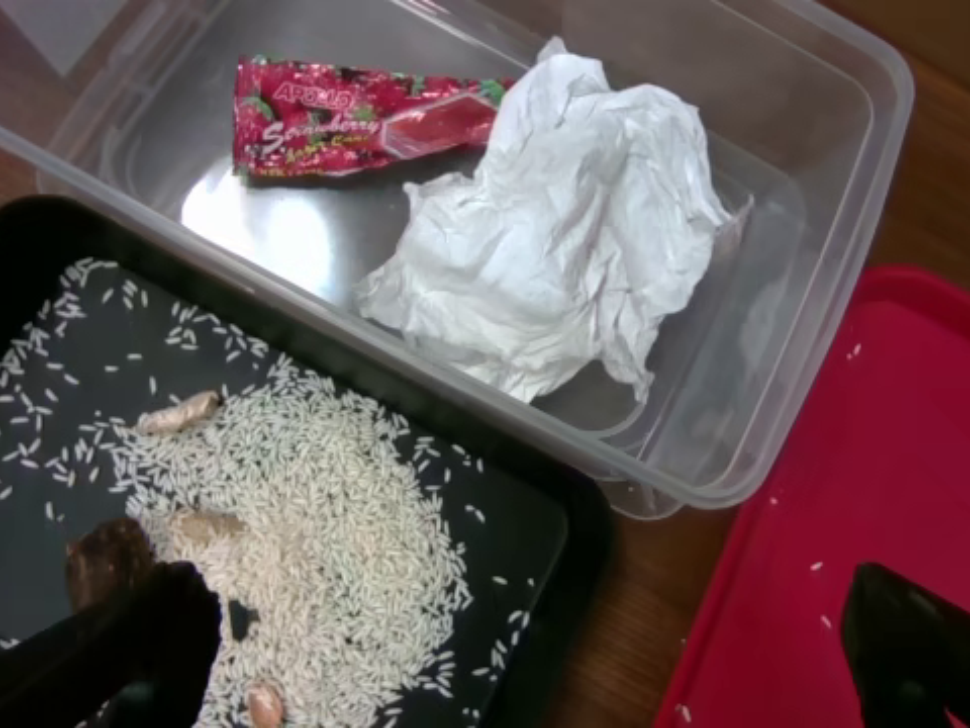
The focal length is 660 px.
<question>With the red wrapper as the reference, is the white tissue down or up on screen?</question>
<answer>down</answer>
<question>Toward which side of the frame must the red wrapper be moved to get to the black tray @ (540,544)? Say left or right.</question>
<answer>right</answer>
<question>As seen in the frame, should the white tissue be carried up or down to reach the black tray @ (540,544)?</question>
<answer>down</answer>
